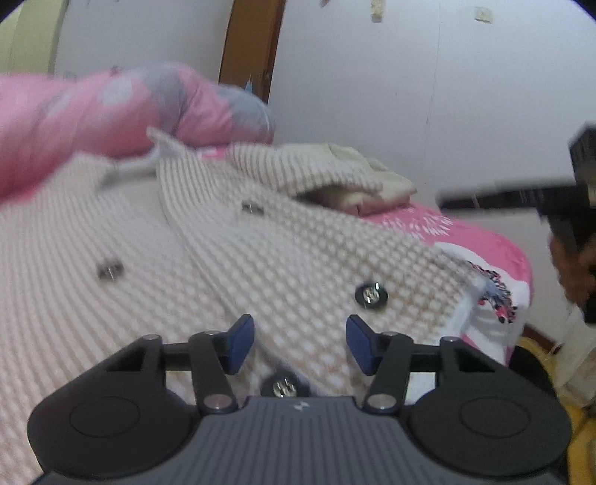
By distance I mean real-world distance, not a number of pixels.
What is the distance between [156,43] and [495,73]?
8.493 feet

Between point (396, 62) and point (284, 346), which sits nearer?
point (284, 346)

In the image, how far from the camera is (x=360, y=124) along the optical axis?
139.5cm

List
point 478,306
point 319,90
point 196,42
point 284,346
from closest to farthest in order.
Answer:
point 284,346, point 478,306, point 319,90, point 196,42

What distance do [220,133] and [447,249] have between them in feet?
2.435

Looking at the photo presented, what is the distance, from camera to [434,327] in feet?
0.653

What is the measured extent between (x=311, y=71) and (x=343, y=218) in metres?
1.636

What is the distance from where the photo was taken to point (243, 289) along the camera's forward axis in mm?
216

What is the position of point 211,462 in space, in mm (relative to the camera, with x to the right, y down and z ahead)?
(-17, 40, 39)

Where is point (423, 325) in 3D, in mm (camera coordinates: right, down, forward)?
(99, 60, 202)

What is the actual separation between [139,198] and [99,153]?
305 millimetres

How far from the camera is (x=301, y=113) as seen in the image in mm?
1686

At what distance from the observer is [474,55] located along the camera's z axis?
839 millimetres

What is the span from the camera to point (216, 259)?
0.808ft

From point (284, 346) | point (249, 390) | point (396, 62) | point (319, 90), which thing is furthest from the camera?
point (319, 90)

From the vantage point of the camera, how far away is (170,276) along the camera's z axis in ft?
0.687

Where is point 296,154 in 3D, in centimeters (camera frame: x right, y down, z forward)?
(-1.0, -19.2, 51.8)

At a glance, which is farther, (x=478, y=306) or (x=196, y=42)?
(x=196, y=42)

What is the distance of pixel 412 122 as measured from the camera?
46.59 inches

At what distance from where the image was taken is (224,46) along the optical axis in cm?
212.1

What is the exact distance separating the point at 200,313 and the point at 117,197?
289 mm

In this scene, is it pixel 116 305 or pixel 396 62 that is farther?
pixel 396 62

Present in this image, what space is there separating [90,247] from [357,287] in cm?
27.1
